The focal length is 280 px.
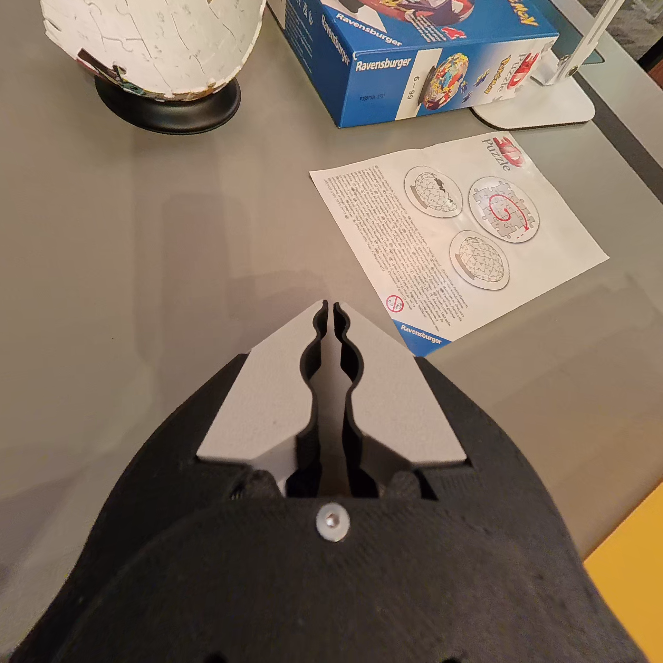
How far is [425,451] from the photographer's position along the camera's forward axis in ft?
0.216

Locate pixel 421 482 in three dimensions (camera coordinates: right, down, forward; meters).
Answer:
(0.019, 0.033, 0.060)

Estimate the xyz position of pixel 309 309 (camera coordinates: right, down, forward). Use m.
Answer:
(-0.010, -0.010, 0.122)

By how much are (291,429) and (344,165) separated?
0.204 meters

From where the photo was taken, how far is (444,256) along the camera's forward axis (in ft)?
0.653

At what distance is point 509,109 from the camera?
0.271m

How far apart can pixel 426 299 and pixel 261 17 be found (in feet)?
0.623

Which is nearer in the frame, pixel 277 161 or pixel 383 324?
pixel 383 324

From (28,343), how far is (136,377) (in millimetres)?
50

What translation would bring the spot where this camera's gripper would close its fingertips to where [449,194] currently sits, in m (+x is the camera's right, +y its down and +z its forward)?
(0.093, -0.094, 0.068)

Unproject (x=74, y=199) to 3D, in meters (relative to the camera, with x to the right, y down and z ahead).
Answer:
(-0.145, -0.074, 0.157)

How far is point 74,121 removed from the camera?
17.2 centimetres

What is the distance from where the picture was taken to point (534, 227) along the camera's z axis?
22.8 cm

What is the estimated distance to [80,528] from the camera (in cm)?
11.3

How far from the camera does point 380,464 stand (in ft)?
0.227

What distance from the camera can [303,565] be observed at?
0.045 metres

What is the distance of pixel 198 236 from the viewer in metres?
0.166

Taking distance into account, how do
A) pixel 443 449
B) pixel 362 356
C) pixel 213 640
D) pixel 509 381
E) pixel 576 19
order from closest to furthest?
pixel 213 640 < pixel 443 449 < pixel 362 356 < pixel 509 381 < pixel 576 19

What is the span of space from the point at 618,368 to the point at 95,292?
13.14 inches

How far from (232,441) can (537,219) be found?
0.284m

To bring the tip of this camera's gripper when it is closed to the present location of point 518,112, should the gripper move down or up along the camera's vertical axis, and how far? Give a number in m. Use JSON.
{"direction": "up", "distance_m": 0.200}

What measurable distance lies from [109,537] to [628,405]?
27.9 cm

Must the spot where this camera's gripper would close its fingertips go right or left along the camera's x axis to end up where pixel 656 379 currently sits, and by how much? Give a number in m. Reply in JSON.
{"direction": "right", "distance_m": 0.235}

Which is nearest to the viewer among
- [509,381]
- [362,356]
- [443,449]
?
[443,449]

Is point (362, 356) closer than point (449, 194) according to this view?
Yes

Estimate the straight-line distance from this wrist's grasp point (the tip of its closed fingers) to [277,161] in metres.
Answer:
0.120

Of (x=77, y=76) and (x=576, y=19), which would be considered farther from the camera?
(x=576, y=19)
